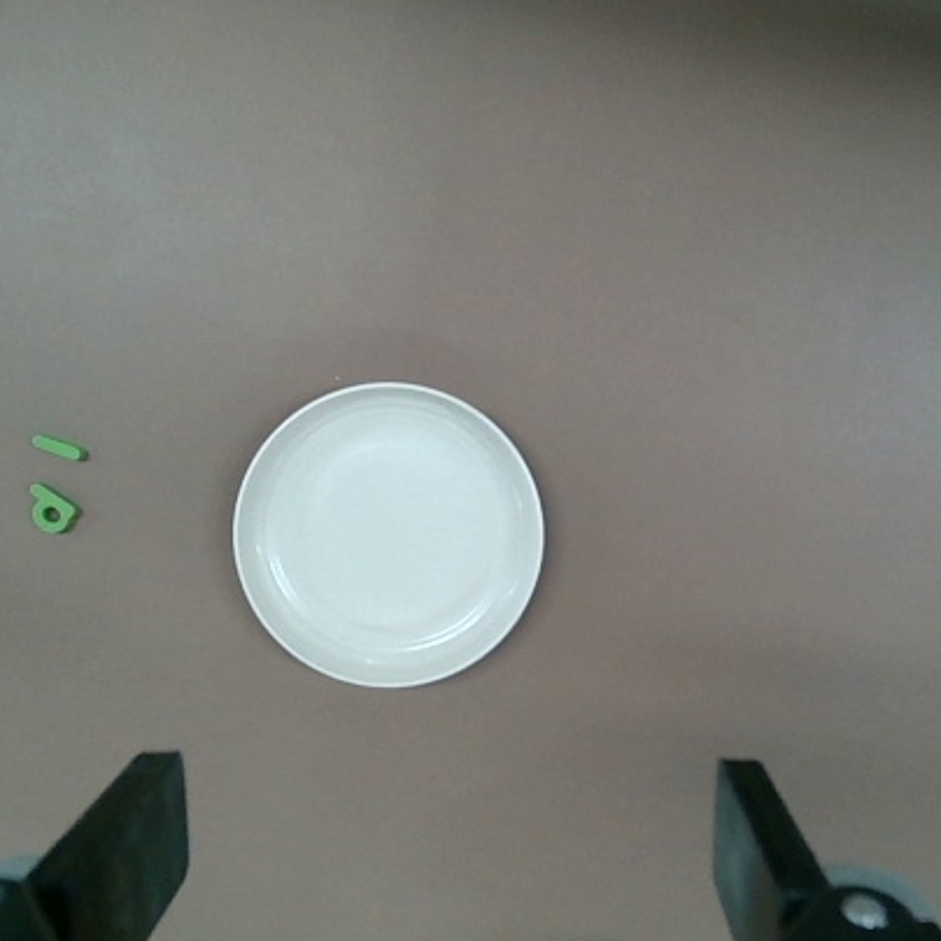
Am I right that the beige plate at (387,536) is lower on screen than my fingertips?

No.

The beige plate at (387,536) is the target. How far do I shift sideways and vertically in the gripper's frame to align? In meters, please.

It's 0.072 m to the left and 0.048 m down in the gripper's frame.

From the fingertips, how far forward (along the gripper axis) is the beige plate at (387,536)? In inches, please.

That'd be 17.1 in.

